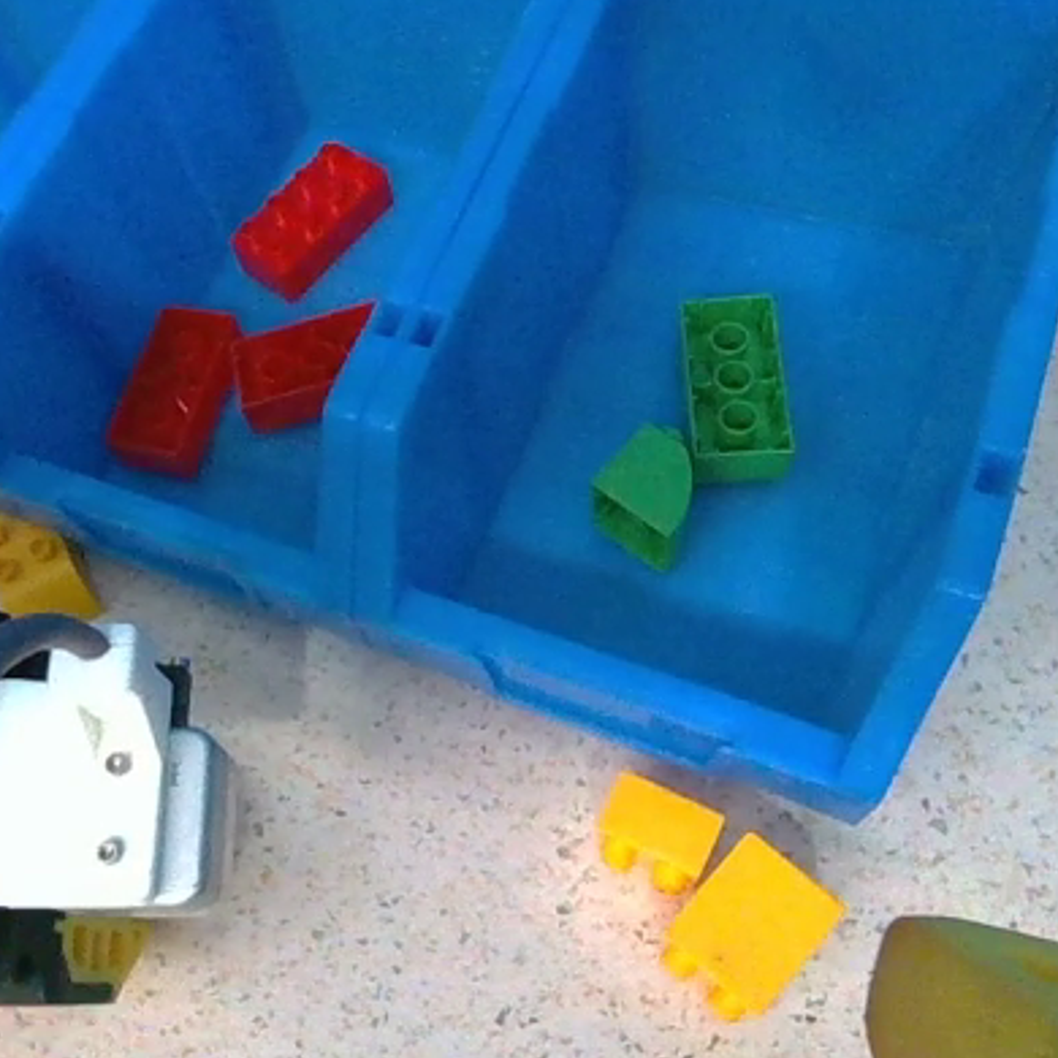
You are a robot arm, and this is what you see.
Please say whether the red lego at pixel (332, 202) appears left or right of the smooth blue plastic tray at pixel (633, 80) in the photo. left
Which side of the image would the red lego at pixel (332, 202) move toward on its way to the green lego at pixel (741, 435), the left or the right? right
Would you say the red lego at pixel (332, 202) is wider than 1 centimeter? Yes.
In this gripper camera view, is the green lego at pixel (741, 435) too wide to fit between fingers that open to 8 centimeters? No.
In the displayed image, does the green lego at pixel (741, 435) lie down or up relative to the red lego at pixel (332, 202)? down
